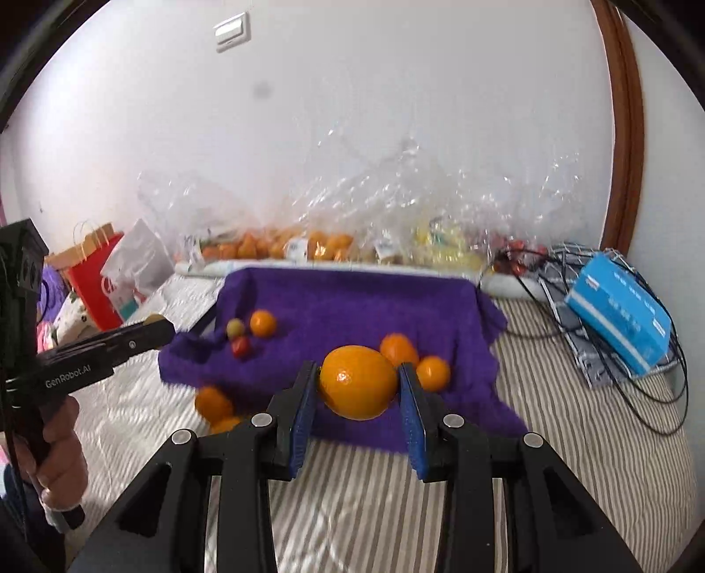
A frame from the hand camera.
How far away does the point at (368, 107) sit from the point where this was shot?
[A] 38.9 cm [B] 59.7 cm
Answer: A
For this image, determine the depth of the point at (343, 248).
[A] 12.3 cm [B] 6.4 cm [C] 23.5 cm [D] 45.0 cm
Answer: D
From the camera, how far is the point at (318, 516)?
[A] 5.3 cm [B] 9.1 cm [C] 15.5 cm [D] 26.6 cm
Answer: C
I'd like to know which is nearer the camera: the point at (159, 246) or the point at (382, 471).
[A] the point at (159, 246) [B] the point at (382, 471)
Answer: B
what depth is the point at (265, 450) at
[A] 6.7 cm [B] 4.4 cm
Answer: A
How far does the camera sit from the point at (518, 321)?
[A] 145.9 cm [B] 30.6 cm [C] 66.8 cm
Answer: B
